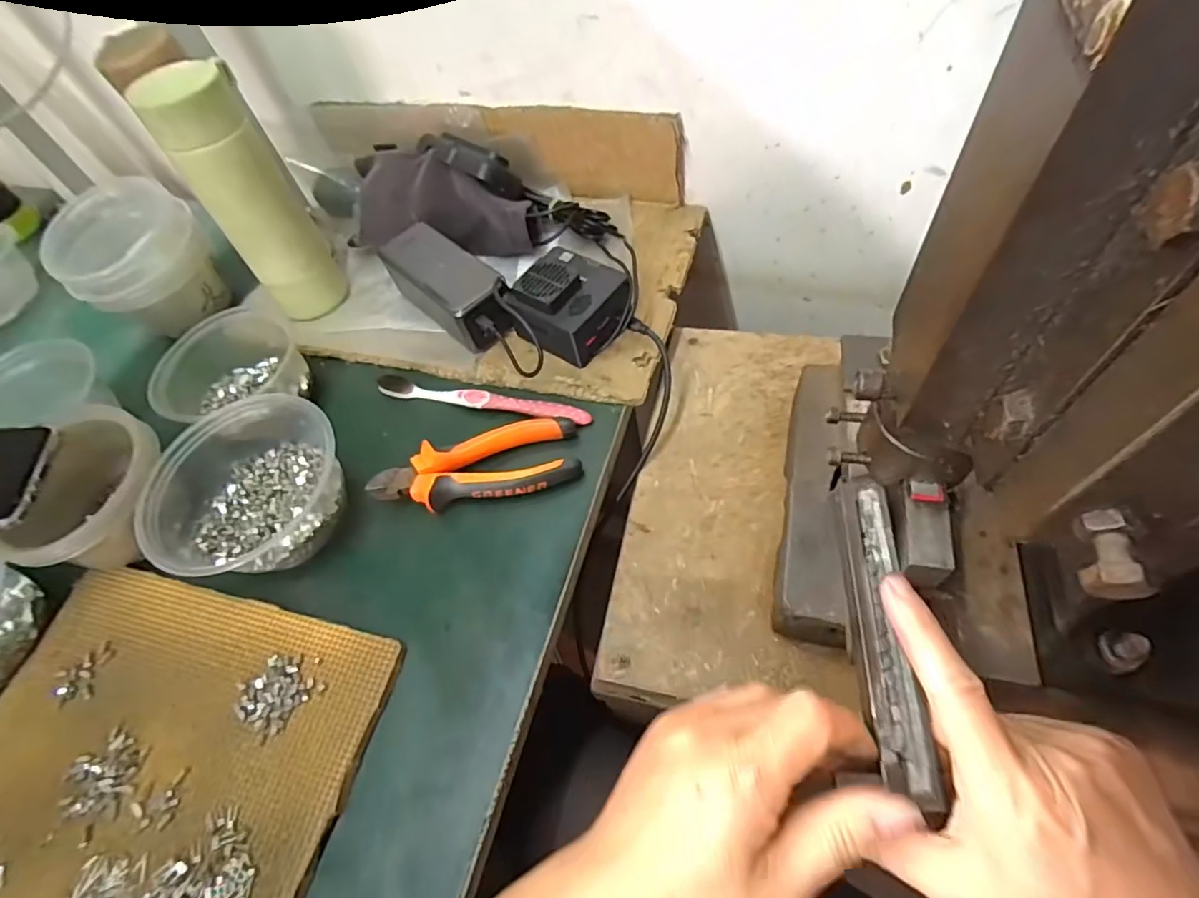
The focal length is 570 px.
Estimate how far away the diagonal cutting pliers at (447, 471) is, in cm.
42.5
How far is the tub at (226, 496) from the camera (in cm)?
42.1
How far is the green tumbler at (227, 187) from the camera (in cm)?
47.2
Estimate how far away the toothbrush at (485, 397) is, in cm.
46.3
